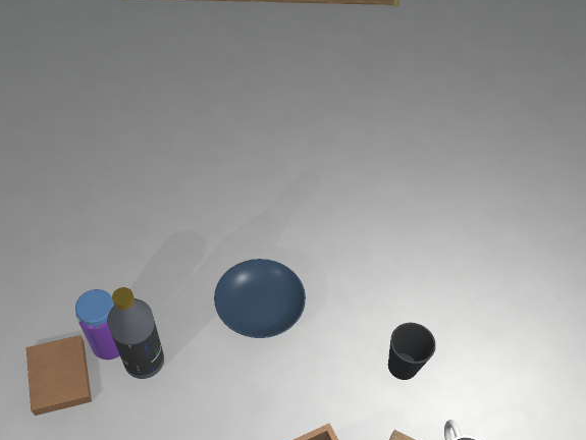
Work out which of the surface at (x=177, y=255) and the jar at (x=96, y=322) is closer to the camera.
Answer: Of the surface at (x=177, y=255) and the jar at (x=96, y=322), the camera is closer to the jar at (x=96, y=322).
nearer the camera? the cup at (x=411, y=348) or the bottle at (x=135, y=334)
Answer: Depth-wise, of the cup at (x=411, y=348) and the bottle at (x=135, y=334), the nearer is the bottle.
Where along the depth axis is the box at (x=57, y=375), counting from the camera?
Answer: The box at (x=57, y=375) lies at roughly 1.065 meters from the camera.
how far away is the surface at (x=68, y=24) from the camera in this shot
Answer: Along the camera's viewing axis, the surface at (x=68, y=24) is 1.642 meters out.
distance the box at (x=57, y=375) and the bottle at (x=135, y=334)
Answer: The estimated distance from the bottle at (x=135, y=334) to the box at (x=57, y=375) is 0.197 meters.
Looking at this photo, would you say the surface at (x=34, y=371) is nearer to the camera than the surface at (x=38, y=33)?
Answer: yes
